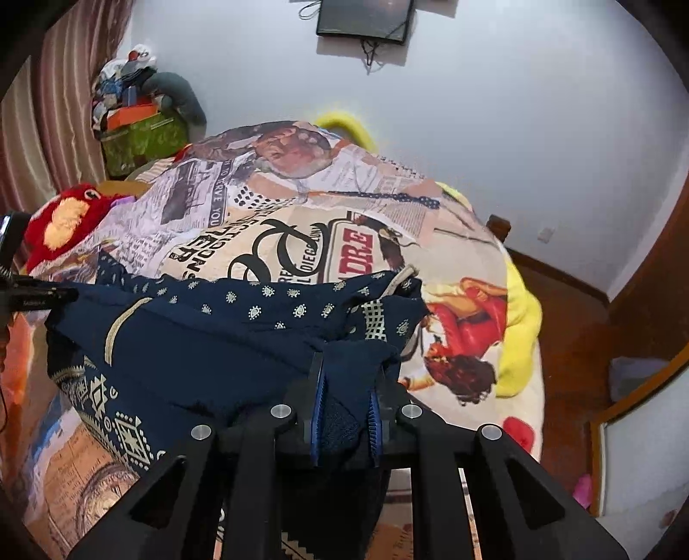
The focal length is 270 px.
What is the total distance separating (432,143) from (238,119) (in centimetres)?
106.7

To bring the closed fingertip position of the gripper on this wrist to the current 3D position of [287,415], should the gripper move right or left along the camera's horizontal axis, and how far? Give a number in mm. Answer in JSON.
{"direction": "left", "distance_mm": 19}

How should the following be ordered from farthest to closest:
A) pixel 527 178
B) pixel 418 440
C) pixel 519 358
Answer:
pixel 527 178 > pixel 519 358 > pixel 418 440

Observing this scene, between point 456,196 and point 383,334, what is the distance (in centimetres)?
49.3

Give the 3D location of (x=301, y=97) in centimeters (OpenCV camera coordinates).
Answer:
(-23.2, -96.6, 105.6)

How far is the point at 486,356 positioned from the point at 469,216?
0.957ft

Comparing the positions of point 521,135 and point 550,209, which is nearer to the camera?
point 521,135

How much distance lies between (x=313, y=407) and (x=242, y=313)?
14.1 centimetres

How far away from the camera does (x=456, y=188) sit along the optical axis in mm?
1222

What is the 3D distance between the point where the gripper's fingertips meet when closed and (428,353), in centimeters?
14.6

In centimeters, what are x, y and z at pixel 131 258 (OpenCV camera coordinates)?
(-32.7, -4.7, 30.0)

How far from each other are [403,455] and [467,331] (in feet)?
0.804

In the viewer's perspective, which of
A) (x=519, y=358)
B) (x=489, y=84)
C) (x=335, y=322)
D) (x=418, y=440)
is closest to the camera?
(x=418, y=440)

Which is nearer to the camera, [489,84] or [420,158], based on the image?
[489,84]

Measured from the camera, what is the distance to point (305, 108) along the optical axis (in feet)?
3.608

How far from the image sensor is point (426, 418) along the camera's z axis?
0.241ft

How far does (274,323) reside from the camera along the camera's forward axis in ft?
0.628

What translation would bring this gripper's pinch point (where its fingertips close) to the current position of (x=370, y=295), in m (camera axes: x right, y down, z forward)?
(0.016, -0.032, 0.069)

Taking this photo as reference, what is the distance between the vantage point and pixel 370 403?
85 mm

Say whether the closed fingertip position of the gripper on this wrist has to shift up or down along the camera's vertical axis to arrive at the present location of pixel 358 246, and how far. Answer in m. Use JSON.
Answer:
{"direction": "up", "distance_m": 0.089}

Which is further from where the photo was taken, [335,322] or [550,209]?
[550,209]

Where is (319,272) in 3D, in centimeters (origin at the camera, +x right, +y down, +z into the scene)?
(-2.8, -1.8, 27.0)

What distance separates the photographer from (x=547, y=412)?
74.5 cm

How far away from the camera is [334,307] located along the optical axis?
7.74 inches

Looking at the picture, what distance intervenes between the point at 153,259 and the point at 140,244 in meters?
0.057

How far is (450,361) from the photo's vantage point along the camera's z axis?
0.251 meters

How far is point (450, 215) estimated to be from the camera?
0.427 metres
